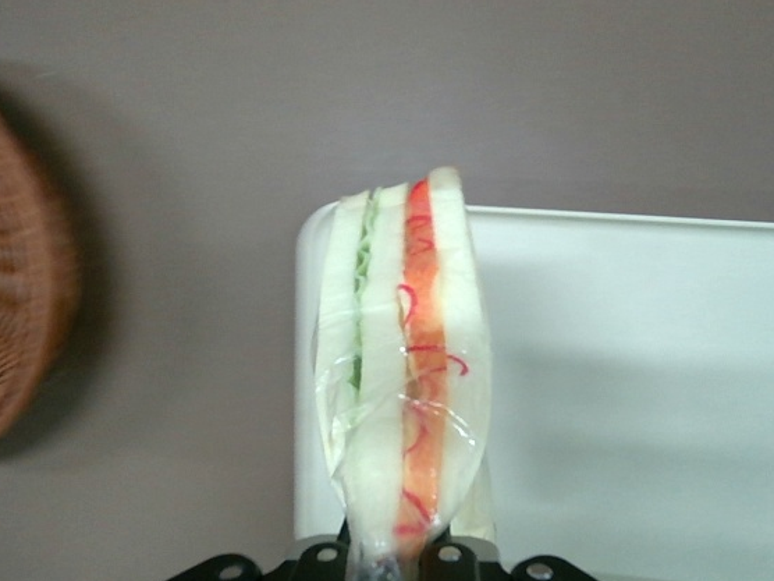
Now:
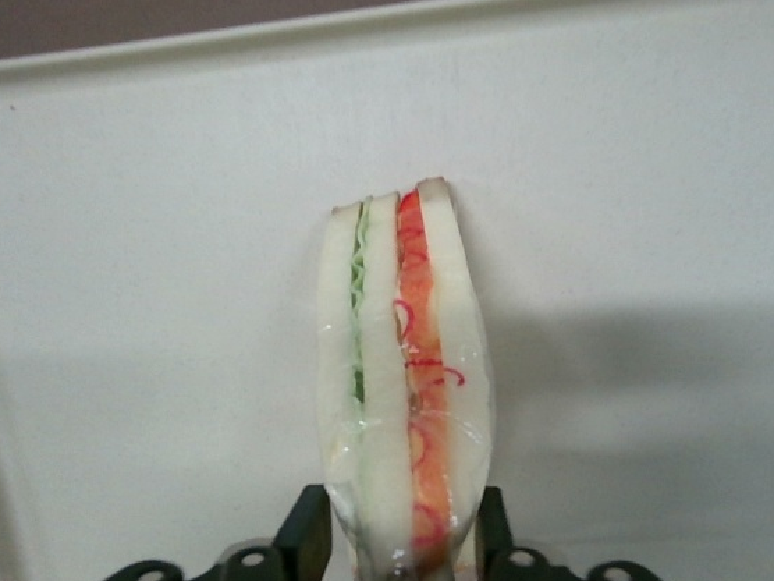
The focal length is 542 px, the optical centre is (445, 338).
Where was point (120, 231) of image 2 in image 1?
hidden
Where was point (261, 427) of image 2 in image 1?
[490, 438]
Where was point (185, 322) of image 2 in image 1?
hidden
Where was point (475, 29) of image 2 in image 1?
[674, 232]
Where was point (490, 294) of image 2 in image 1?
[652, 382]
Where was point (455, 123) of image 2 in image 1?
[652, 281]
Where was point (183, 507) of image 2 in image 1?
hidden
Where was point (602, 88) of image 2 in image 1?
[741, 277]
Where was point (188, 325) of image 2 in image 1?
hidden
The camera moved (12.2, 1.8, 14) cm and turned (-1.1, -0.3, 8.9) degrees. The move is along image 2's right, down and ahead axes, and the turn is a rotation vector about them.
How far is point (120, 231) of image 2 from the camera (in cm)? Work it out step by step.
Same point in image 1: hidden, so can't triangulate
Depth ≈ 22.1 cm
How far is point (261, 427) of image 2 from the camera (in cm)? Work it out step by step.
Same point in image 1: (490, 438)
Lens distortion: small
Without the rotation = (490, 438) rotated by (1.1, 0.3, -8.9) degrees = (507, 419)
Shift in x = 507 - 261 = 246 px
Pixels from centre = 507 - 445 = 62 px
Depth = (focal length * move right - pixels from centre * move ahead) / shift = (542 * 12.2 - 62 * 14) / 246 = (6612.4 - 868) / 246 = 5744.4 / 246 = 23.4 cm
